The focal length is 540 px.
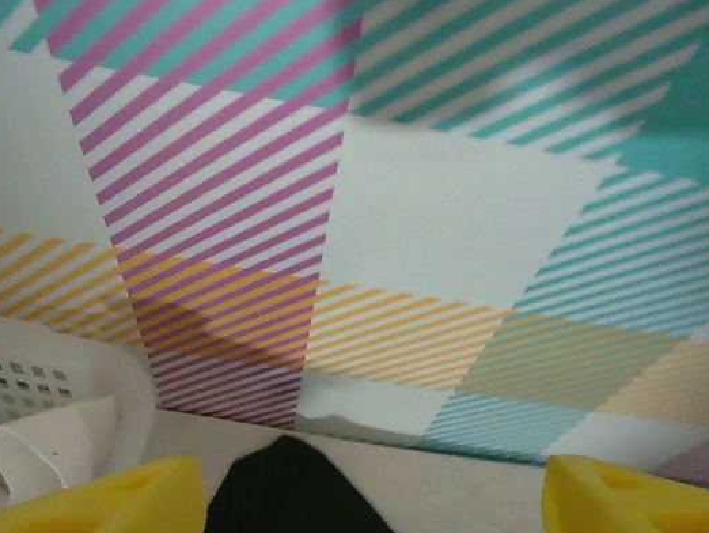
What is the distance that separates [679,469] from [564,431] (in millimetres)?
112

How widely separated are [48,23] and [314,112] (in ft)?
0.248

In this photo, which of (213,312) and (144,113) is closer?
(144,113)

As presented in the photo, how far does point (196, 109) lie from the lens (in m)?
0.166

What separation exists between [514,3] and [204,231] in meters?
0.137

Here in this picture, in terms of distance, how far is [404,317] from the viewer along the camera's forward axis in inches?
9.77

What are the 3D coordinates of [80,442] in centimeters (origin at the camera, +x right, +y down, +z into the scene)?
(-11.3, 7.2, 21.9)

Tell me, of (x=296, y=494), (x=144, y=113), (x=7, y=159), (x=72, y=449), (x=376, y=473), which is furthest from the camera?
(x=376, y=473)

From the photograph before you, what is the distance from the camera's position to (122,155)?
184 millimetres

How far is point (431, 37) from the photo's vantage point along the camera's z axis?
142 mm

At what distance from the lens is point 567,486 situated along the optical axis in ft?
0.267

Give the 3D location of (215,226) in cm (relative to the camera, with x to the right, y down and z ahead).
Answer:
(-5.4, -1.5, 20.9)

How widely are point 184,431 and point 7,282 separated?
0.144 m

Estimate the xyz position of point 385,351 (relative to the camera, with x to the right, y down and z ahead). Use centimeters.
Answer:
(1.6, 4.4, 27.4)

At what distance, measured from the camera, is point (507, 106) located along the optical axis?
0.156 m

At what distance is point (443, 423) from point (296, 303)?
150 millimetres

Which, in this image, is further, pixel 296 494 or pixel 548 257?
pixel 296 494

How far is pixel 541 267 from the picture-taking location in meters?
0.211

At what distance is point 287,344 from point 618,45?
0.199 m

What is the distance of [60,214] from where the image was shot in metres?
0.211

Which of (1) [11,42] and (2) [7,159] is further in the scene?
(2) [7,159]

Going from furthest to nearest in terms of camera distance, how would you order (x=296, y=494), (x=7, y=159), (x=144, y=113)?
(x=296, y=494)
(x=7, y=159)
(x=144, y=113)

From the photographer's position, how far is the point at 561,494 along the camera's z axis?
0.084m
